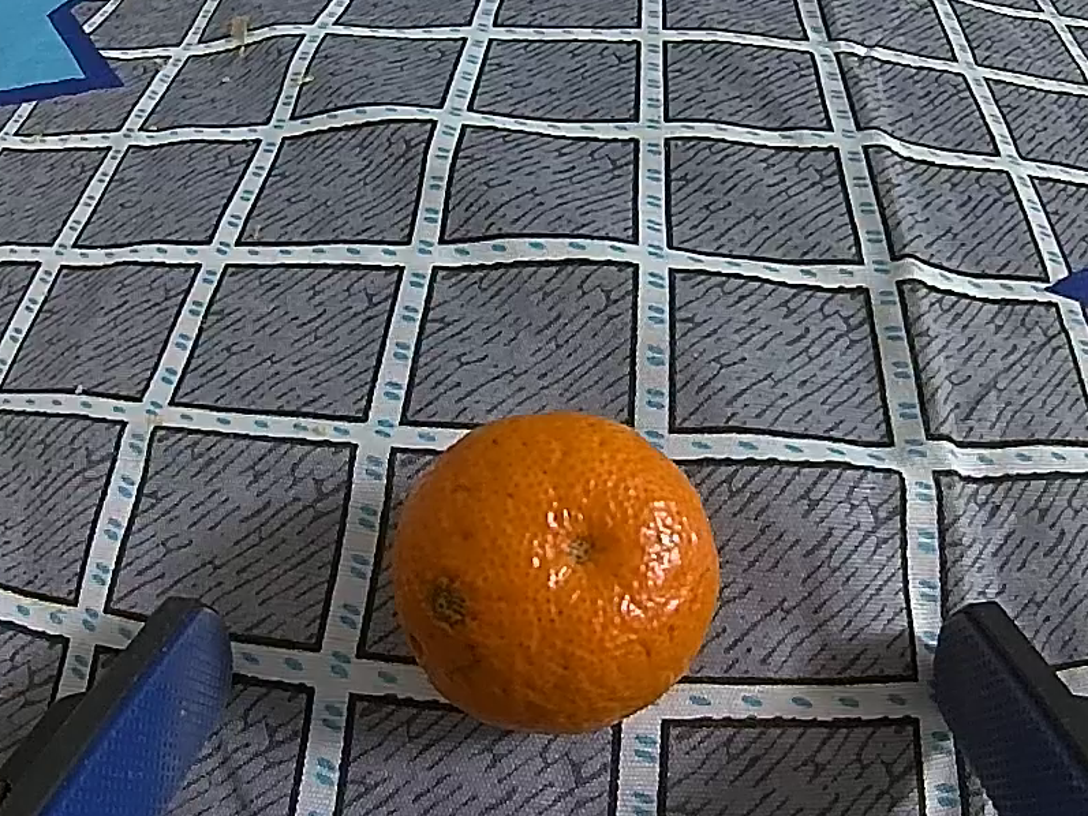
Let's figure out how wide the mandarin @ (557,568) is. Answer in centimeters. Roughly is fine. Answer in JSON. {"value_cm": 4}
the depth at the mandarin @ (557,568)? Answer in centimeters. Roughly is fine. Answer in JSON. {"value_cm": 9}
